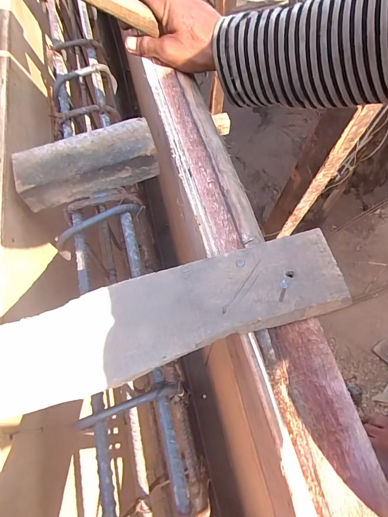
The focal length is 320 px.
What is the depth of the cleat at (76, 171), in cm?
35.0
